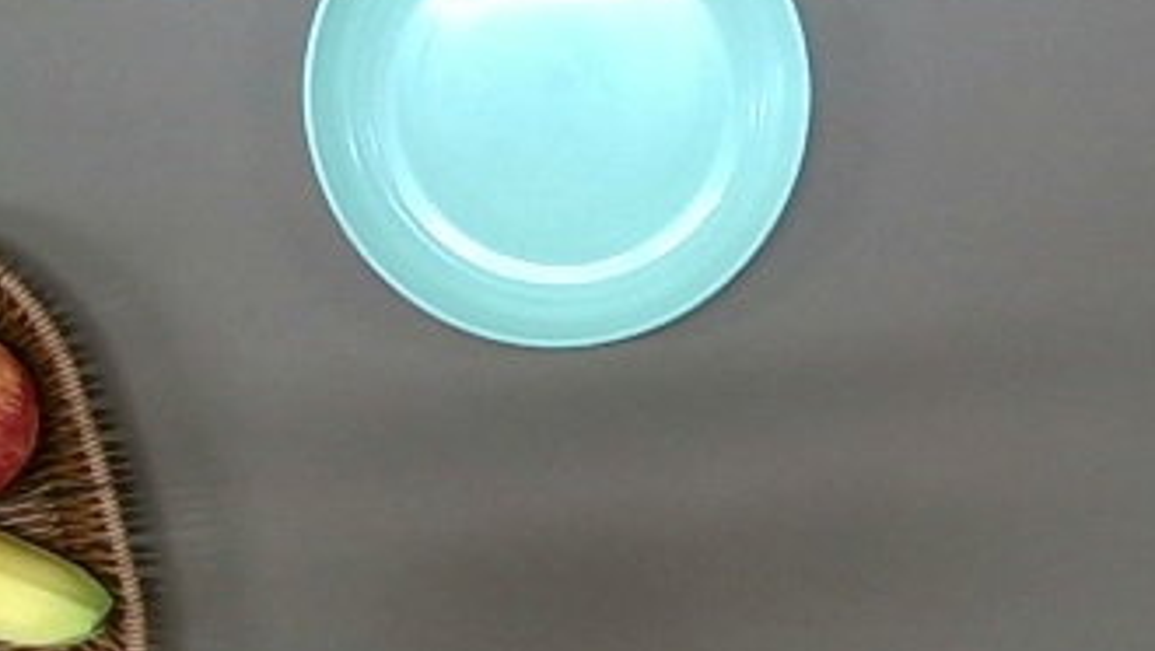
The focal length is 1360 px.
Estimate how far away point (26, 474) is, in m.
0.554
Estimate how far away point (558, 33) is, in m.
0.545
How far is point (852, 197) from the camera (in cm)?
55.4
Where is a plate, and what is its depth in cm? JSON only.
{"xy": [558, 68], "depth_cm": 54.7}
